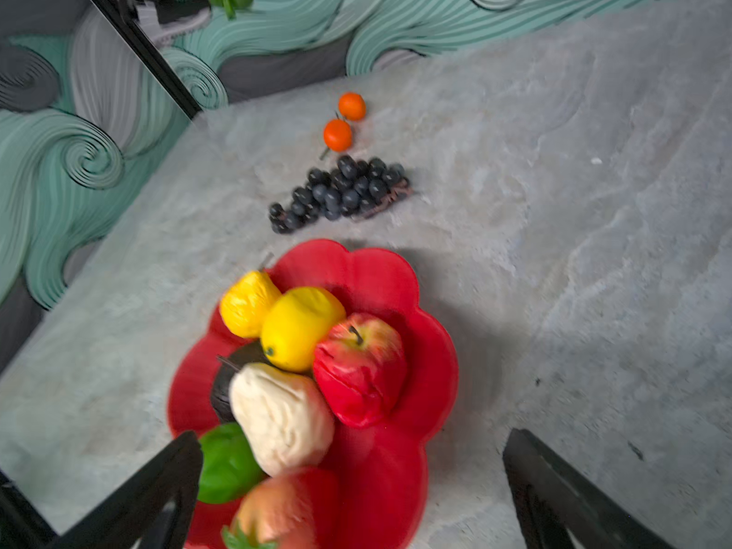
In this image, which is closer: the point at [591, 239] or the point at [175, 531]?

The point at [175, 531]

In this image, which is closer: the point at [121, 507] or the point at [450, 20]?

The point at [121, 507]

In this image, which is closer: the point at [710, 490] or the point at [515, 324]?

The point at [710, 490]

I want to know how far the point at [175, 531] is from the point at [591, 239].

Approx. 32.0 cm

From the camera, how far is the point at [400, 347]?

Approx. 22.7 cm

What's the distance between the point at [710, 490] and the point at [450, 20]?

Approx. 57.6 cm

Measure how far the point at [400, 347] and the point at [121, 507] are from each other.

Approx. 18.1 cm

